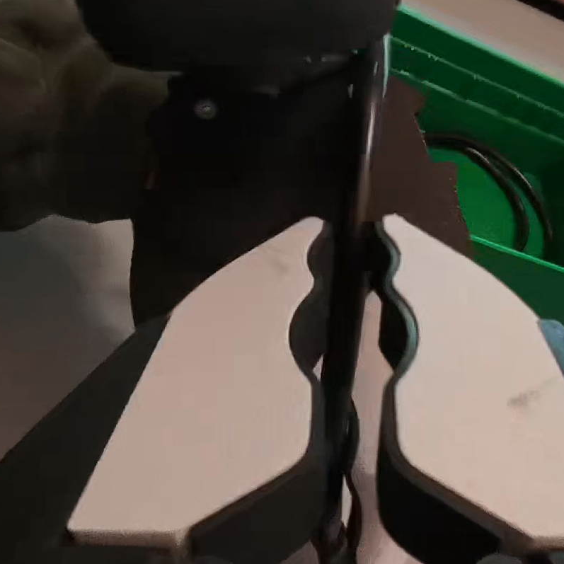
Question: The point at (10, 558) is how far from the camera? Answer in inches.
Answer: 2.6 in

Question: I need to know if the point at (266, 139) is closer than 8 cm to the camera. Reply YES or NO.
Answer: NO

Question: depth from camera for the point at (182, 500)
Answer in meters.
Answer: 0.070 m

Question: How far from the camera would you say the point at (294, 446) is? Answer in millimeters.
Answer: 74 mm

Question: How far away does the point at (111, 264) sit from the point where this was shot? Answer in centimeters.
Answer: 39.6 cm

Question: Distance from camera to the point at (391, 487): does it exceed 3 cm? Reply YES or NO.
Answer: YES

